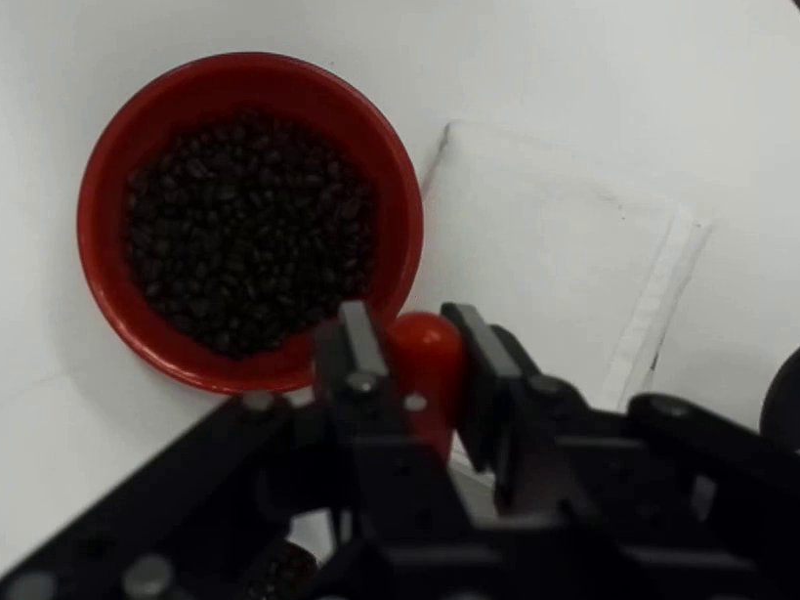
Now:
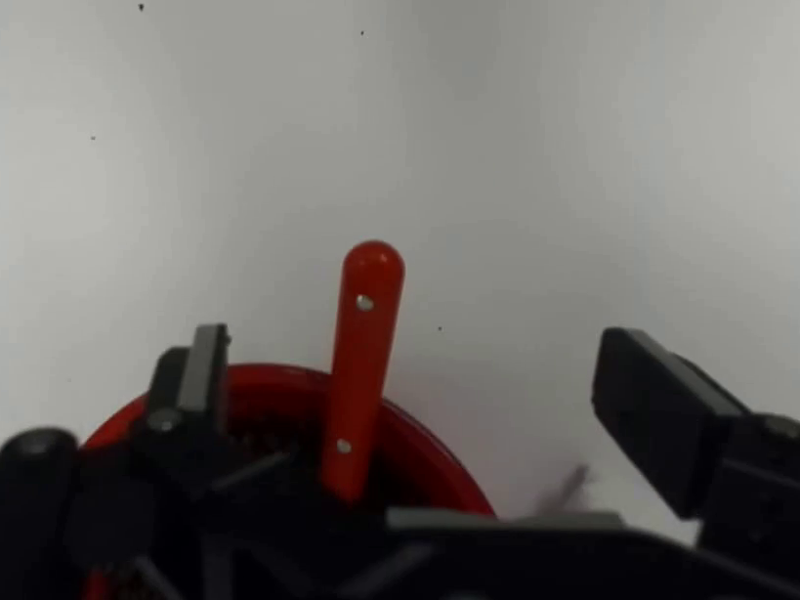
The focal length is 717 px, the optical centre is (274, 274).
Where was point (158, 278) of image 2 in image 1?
[126, 87]
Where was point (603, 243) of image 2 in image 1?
out of view
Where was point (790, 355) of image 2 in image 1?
[557, 22]
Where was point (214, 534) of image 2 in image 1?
on the gripper
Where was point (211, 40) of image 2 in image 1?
out of view
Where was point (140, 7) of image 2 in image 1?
out of view
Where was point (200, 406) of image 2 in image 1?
on the gripper
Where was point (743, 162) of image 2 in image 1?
out of view
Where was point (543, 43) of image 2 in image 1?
out of view
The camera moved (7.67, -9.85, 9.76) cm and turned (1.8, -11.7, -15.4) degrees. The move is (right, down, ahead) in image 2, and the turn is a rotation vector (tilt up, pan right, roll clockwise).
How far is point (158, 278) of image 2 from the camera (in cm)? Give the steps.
Same point in image 1: (126, 87)
Lens distortion: small
Corrected for the turn = (126, 87) rotated by (-1.8, 11.7, 15.4) degrees = (324, 101)
Parallax in y = 101 - 278 = -177 px
Pixels from centre = 101 - 274 = -173 px
Depth = (focal length * move down - pixels from centre * move ahead) / parallax = (717 * (-9.85) - (-173) * 9.76) / (-177) = (-7062.45 - (-1688.48)) / (-177) = -5373.97 / (-177) = 30.4 cm
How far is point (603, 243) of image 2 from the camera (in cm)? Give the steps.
Same point in image 1: out of view, so can't triangulate
Estimated depth: about 27.0 cm
